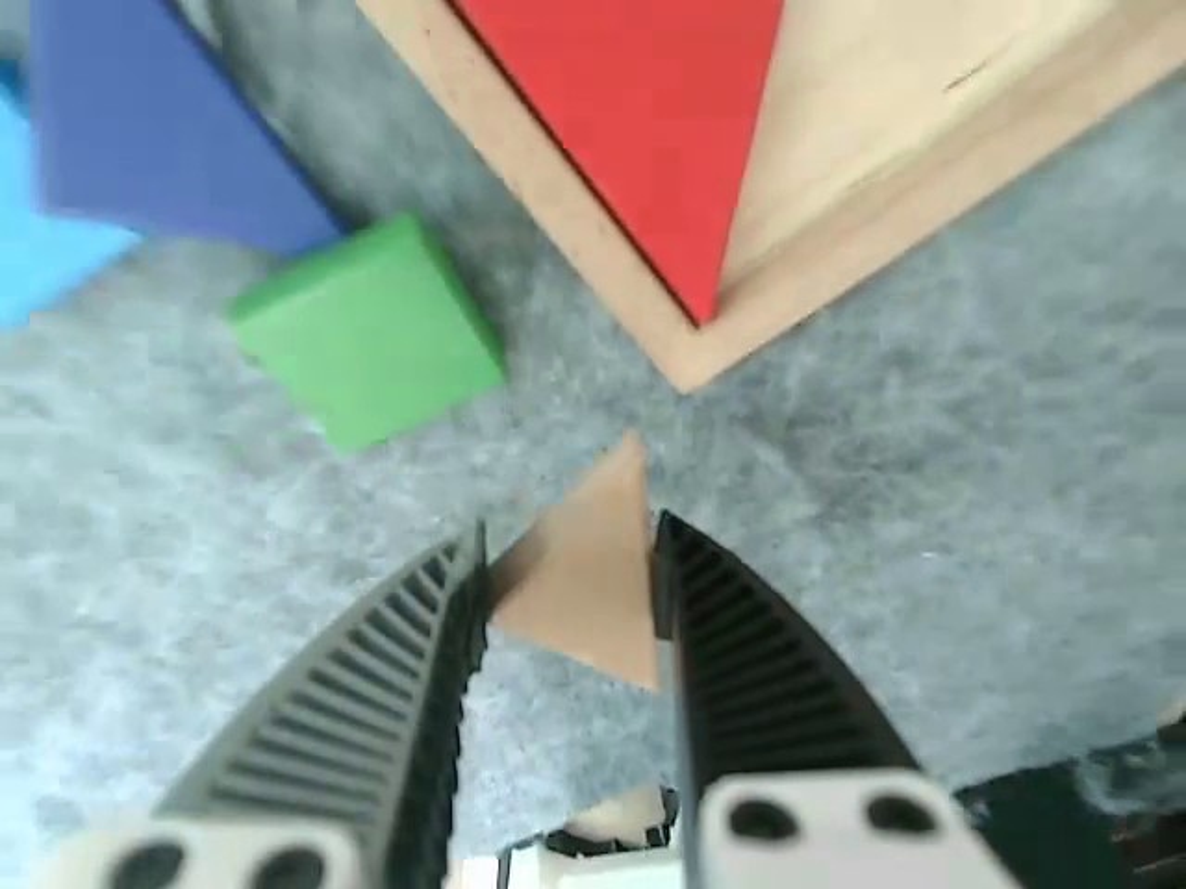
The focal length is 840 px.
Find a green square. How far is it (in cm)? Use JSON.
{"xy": [367, 328], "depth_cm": 13.7}
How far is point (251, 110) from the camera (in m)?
0.126
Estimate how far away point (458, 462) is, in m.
0.175
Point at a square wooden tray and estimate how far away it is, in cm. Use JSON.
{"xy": [908, 106], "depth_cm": 12.7}
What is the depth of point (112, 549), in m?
0.192
